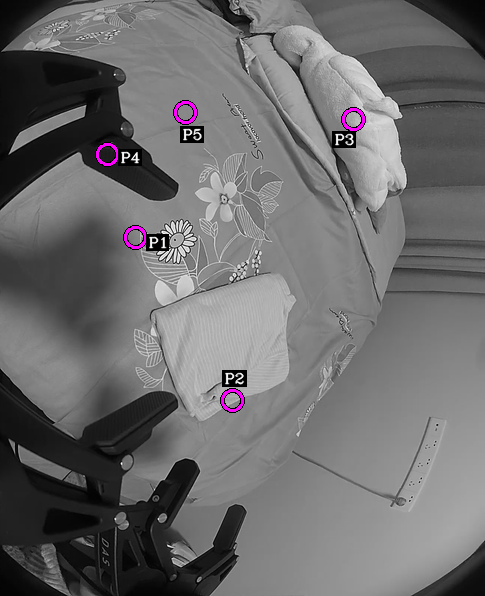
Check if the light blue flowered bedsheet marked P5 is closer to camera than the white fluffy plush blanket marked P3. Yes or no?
Yes
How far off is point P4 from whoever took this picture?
0.061 m
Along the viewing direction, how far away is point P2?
0.358 m
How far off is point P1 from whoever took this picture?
0.264 m
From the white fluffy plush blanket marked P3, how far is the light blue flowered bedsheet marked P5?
0.367 m
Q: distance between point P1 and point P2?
0.296 m
